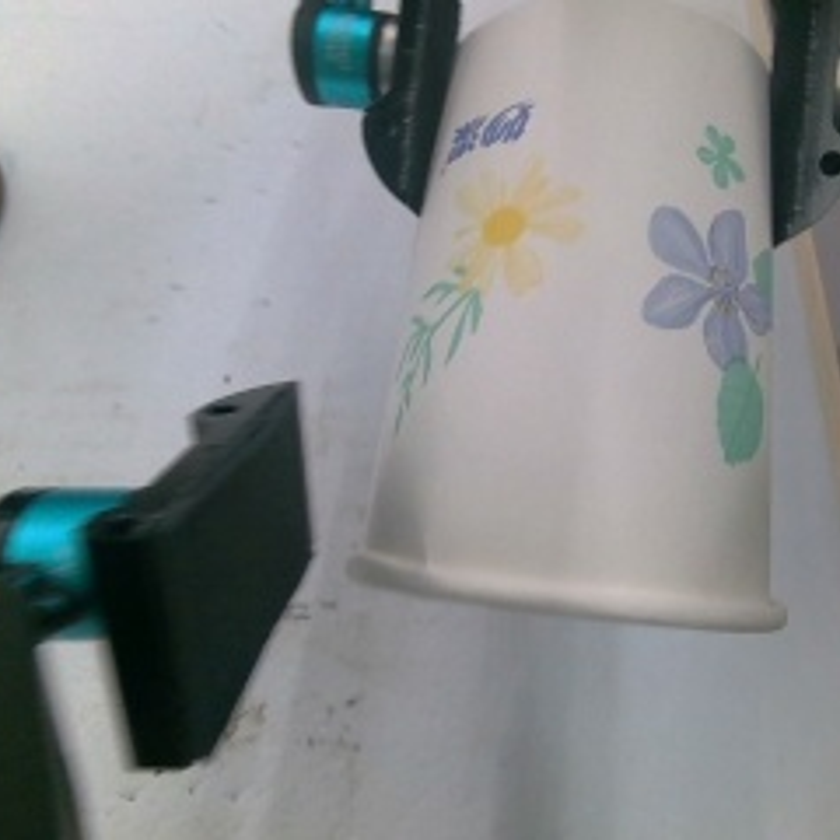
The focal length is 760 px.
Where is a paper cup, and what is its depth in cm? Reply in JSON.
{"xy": [568, 498], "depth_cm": 9.2}
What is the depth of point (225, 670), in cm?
8.0
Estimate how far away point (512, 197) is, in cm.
10.4
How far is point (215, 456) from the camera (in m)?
0.085
